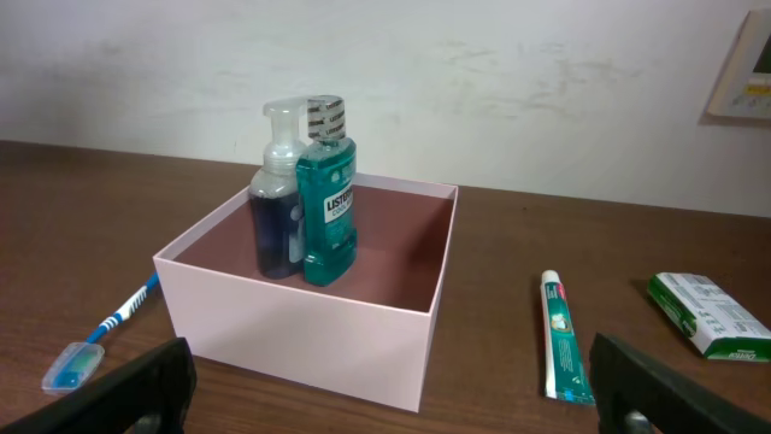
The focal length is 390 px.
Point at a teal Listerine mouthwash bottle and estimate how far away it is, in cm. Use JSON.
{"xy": [328, 160], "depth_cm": 33.1}
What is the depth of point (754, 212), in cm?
57.0
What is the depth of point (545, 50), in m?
0.52
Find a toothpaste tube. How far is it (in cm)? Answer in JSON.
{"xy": [569, 387], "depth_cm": 28.4}
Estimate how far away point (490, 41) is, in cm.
52.3
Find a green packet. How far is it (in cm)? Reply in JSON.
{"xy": [716, 323], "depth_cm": 32.3}
